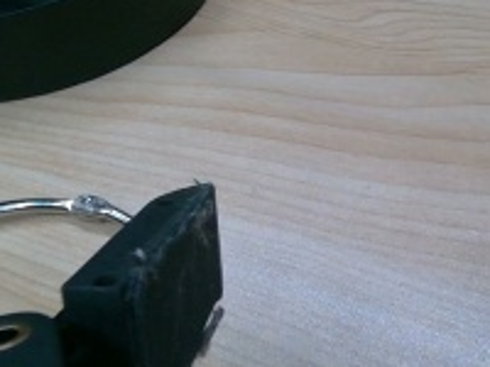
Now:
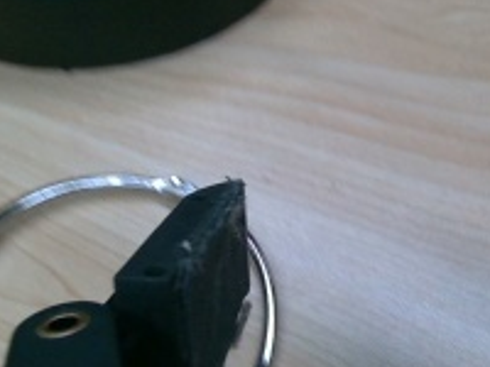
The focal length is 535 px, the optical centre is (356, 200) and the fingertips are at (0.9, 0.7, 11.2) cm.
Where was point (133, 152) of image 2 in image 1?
[47, 177]
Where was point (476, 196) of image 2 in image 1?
[401, 188]
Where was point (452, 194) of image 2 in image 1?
[375, 187]
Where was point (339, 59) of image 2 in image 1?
[260, 69]
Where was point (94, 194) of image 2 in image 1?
[4, 221]
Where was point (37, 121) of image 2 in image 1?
out of view
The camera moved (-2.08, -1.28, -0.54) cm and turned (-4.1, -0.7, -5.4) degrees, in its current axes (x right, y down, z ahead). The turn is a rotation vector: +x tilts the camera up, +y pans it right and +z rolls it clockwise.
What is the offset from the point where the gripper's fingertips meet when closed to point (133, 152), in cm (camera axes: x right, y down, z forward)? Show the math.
In image 1: (47, 177)
Lens distortion: small
With the camera's turn undone = (47, 177) rotated by (4.1, 0.7, 5.4) degrees = (59, 110)
Disparity in x = 59 - 133 = -74 px
Pixels from centre = 59 - 356 = -297 px
Depth = (focal length * move right - pixels from centre * move ahead) / disparity = (535 * (-2.08) - (-297) * (-0.54)) / (-74) = (-1112.8 - 160.38) / (-74) = -1273.18 / (-74) = 17.2 cm
Right of the camera = (x - centre x) * depth / focal length = (133 - 356) * 17.2 / 535 = -7.2 cm
Down from the camera = (y - centre y) * depth / focal length = (152 - 200) * 17.2 / 535 = -1.5 cm
From the fingertips = (right, down, depth) - fingertips = (-7.2, -1.5, 17.2) - (0.9, 0.7, 11.2) = (-8.1, -2.2, 6.0) cm
Between the fingers? no
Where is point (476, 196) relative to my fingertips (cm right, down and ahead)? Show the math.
In image 1: (401, 188)
Lens distortion: small
With the camera's turn undone = (401, 188) rotated by (4.1, 0.7, 5.4) degrees = (411, 154)
Disparity in x = 411 - 476 = -65 px
Pixels from centre = 411 - 356 = 55 px
Depth = (focal length * move right - pixels from centre * move ahead) / disparity = (535 * (-2.08) - 55 * (-0.54)) / (-65) = (-1112.8 - (-29.7)) / (-65) = -1083.1 / (-65) = 16.7 cm
Right of the camera = (x - centre x) * depth / focal length = (476 - 356) * 16.7 / 535 = 3.7 cm
Down from the camera = (y - centre y) * depth / focal length = (196 - 200) * 16.7 / 535 = -0.1 cm
From the fingertips = (right, down, depth) - fingertips = (3.7, -0.1, 16.7) - (0.9, 0.7, 11.2) = (2.8, -0.8, 5.5) cm
Between the fingers? no
